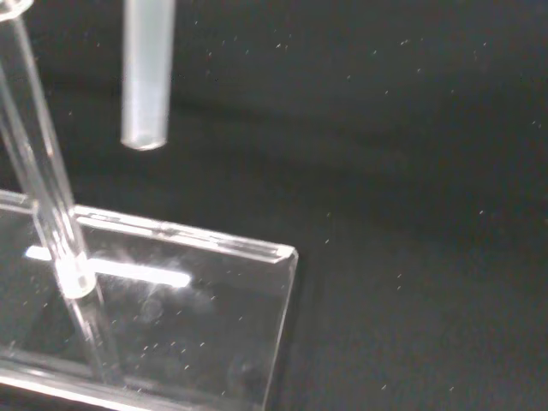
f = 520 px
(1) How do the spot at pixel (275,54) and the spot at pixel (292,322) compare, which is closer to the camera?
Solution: The spot at pixel (292,322).
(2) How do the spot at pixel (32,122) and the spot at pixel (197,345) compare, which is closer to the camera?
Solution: The spot at pixel (32,122).
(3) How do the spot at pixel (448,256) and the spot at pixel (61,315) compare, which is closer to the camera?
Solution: The spot at pixel (61,315).
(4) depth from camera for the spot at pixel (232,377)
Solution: 0.227 m.
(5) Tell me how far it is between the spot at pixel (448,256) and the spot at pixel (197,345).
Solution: 0.143 m.
